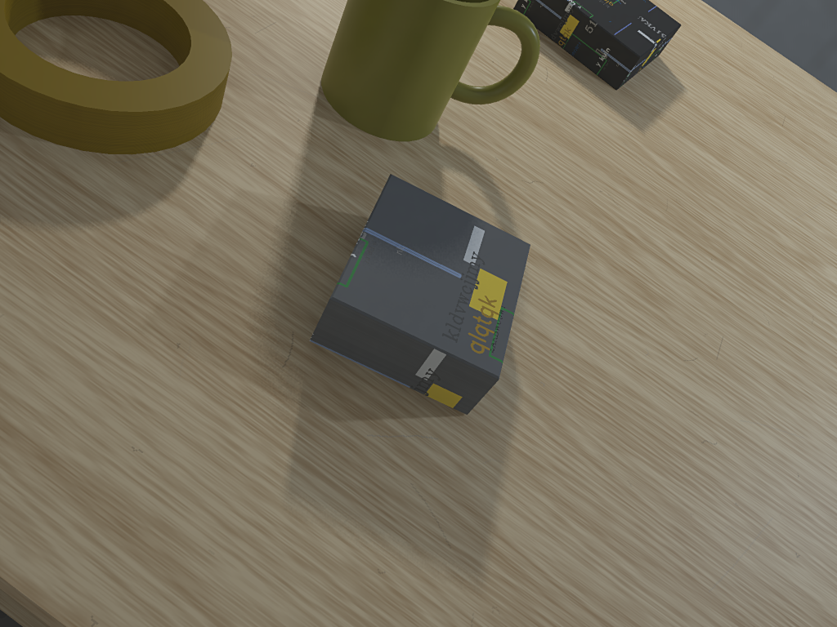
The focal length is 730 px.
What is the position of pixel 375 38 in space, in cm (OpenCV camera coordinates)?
(-2.1, -13.2, 34.9)

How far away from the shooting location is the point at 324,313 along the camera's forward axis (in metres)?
0.280

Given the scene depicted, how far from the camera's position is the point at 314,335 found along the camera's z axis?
0.291 m

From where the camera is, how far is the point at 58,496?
22.6 cm

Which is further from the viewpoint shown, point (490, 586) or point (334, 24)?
point (334, 24)

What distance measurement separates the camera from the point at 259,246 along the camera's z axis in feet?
1.031

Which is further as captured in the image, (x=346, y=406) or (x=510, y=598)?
(x=346, y=406)

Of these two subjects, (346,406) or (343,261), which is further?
(343,261)

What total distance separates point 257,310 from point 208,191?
65 mm

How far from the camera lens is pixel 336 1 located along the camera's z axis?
0.450 metres

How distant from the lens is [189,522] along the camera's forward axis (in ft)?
0.775

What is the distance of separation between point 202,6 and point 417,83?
0.365 ft

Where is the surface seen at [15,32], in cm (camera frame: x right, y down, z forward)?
(-18.3, -12.8, 33.2)

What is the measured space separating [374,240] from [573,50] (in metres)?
0.304

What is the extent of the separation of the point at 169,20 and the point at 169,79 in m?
0.055

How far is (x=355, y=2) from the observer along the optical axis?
1.153 feet

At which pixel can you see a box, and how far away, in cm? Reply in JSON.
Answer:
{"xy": [427, 297], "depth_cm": 29.1}

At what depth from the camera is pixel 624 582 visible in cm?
28.5
